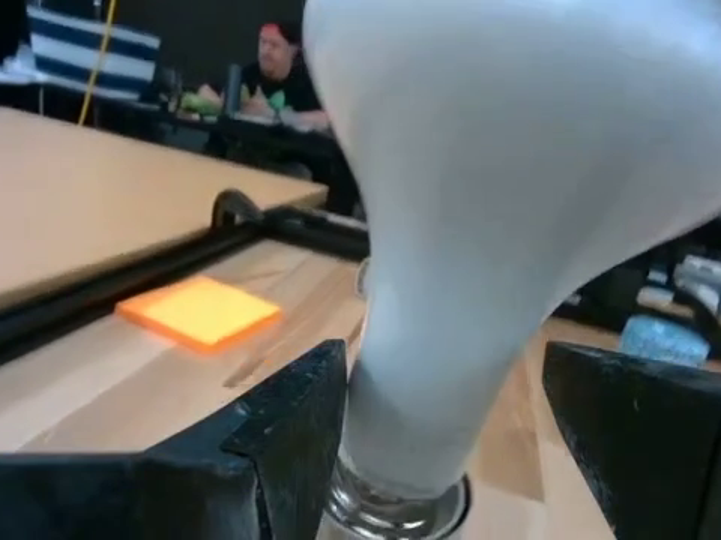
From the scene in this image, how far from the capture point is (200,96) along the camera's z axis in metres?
2.103

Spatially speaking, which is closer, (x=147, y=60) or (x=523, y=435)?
(x=523, y=435)

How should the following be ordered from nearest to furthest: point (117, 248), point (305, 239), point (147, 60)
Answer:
point (117, 248)
point (305, 239)
point (147, 60)

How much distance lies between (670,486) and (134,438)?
213 mm

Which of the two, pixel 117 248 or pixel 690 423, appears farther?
pixel 117 248

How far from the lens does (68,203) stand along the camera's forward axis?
0.522 m

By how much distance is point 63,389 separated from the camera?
239 mm

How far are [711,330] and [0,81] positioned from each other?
238.6cm

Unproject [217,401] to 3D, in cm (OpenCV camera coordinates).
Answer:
(-7.3, 6.8, 25.3)

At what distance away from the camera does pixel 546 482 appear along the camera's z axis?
23.9 centimetres

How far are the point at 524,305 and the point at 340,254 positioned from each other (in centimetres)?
42.7

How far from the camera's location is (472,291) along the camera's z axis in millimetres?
89

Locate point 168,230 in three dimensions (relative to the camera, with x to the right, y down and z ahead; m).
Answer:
(-0.193, -0.040, 0.504)

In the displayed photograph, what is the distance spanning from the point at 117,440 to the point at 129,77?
6.864 feet

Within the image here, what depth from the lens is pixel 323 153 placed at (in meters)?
1.816

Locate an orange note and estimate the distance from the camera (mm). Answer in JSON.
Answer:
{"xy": [199, 312], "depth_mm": 329}

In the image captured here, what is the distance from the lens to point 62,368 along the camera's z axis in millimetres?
256

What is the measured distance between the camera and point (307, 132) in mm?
1782
